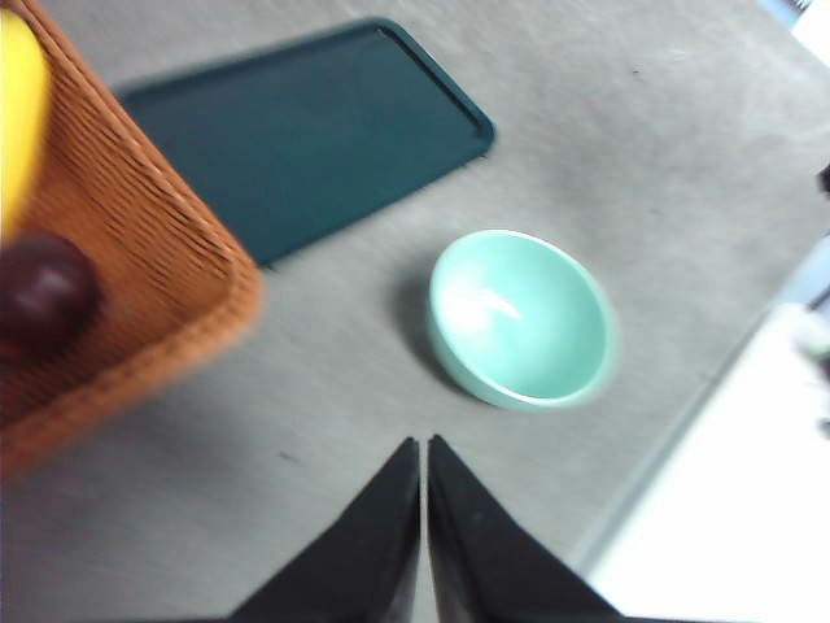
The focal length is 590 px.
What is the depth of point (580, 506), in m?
0.372
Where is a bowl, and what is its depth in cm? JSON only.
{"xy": [521, 318], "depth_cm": 42.8}
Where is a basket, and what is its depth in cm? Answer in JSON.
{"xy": [142, 279], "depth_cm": 34.4}
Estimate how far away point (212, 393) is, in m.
0.334
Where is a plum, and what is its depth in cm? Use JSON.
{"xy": [42, 296], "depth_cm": 26.8}
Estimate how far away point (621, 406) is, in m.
0.421
